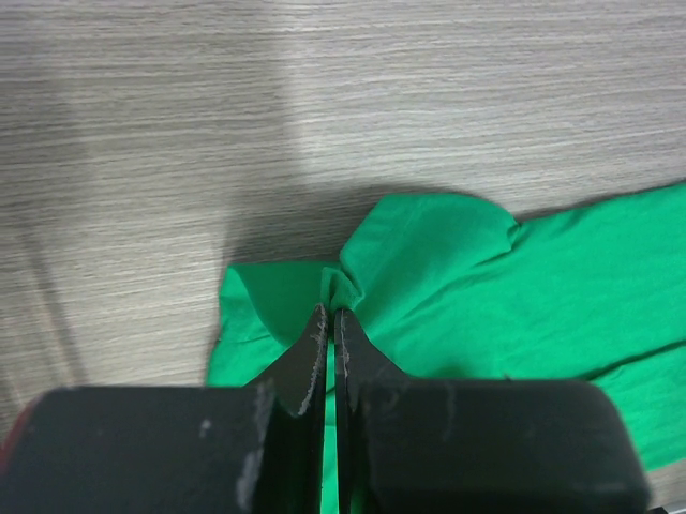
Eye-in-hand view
Point (x=624, y=67) from the green cloth at (x=450, y=290), distance (inches)?
Answer: Roughly 6.5 inches in a straight line.
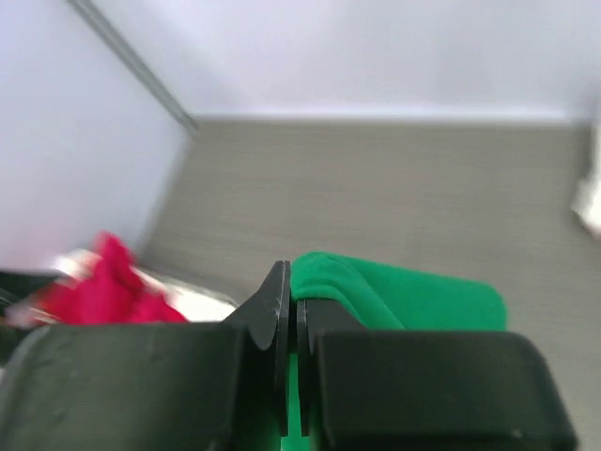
Point (x=280, y=287) from point (x=435, y=267), distance (inches)?
Answer: Roughly 21.0 inches in a straight line.
